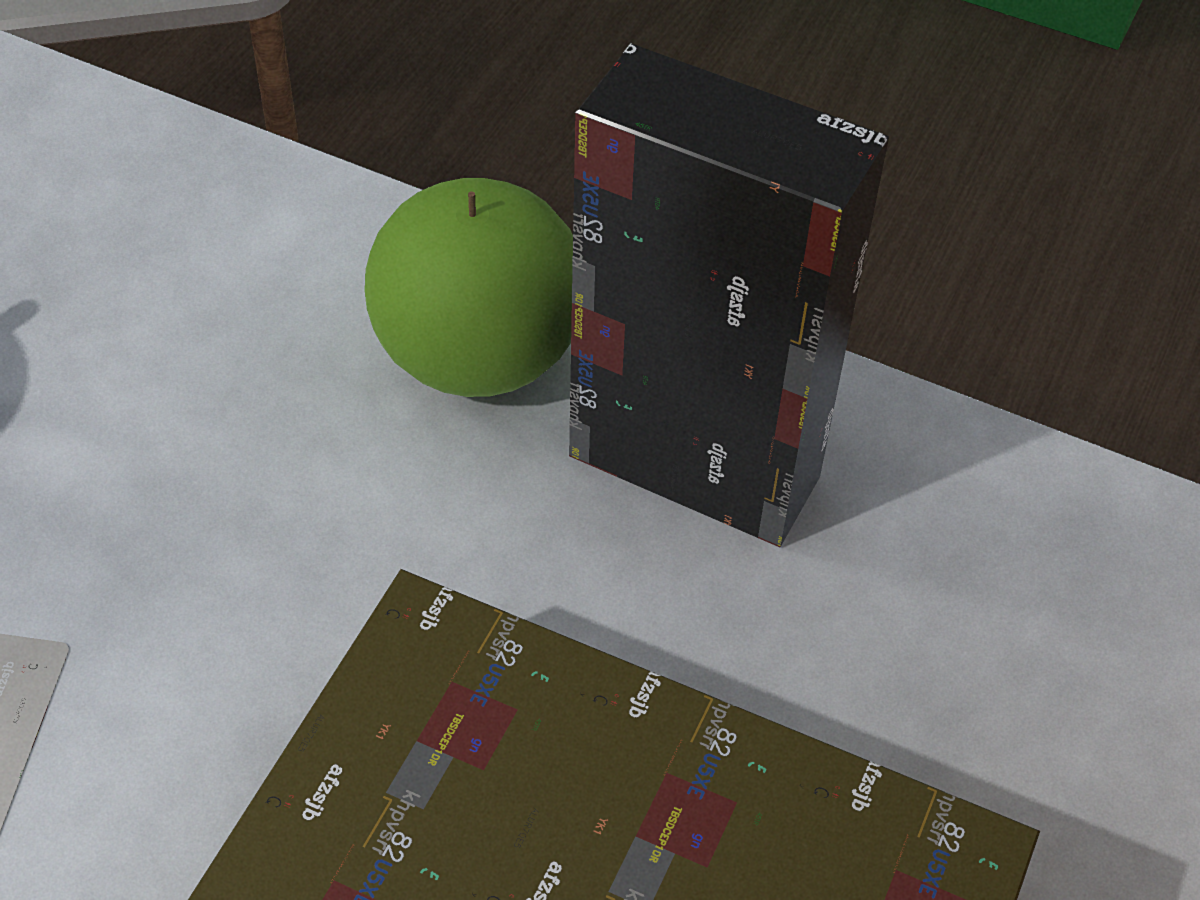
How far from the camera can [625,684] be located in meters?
0.539

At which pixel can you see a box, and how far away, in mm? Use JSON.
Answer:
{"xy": [713, 286], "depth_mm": 562}

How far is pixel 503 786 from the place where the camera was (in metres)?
0.518

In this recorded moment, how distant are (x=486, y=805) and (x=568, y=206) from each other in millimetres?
1552

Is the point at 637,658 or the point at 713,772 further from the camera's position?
the point at 637,658

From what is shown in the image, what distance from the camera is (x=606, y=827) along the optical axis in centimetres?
51.1

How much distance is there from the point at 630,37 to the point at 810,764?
1.780 metres

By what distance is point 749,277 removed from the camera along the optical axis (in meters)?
0.551

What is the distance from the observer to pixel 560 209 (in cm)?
201.6

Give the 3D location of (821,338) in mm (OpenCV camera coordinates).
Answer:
(69, -35, 561)

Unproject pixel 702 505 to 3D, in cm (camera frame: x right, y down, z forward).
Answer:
(3.7, 2.0, 65.1)

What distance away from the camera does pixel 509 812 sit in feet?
1.682

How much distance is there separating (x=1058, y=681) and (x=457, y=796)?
0.733 feet

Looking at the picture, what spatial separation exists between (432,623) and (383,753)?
46 millimetres

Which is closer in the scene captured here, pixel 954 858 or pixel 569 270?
pixel 954 858

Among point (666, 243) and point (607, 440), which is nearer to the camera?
point (666, 243)

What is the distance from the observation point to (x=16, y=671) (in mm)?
607

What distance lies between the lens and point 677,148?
0.527 m
